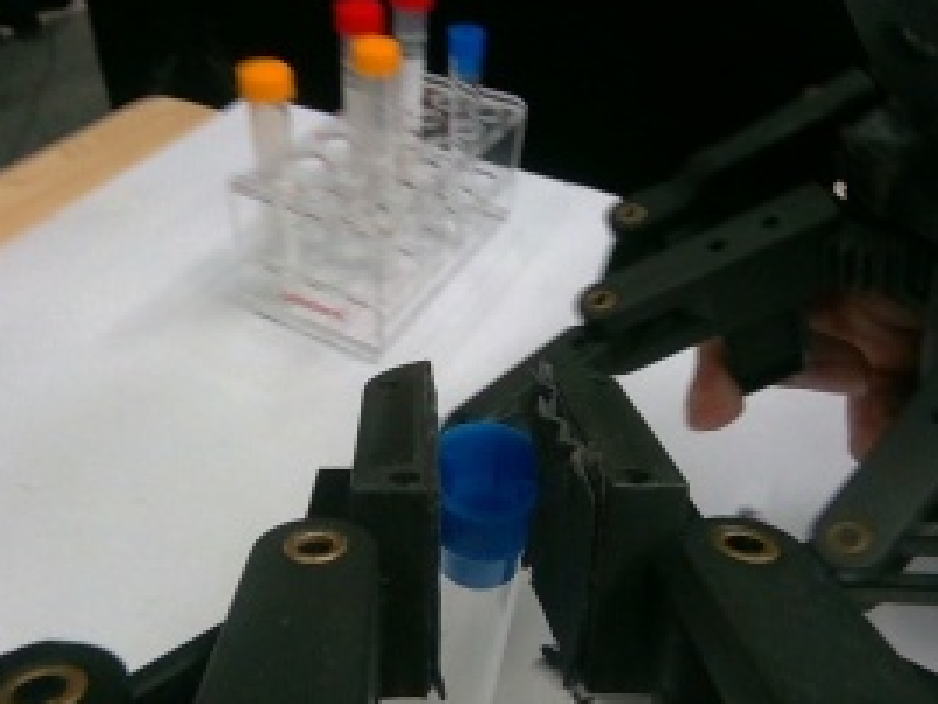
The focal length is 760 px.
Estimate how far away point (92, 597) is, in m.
0.272
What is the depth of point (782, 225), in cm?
14.4
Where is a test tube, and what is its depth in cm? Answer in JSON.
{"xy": [267, 78], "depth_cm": 30.9}
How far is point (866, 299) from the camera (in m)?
0.156
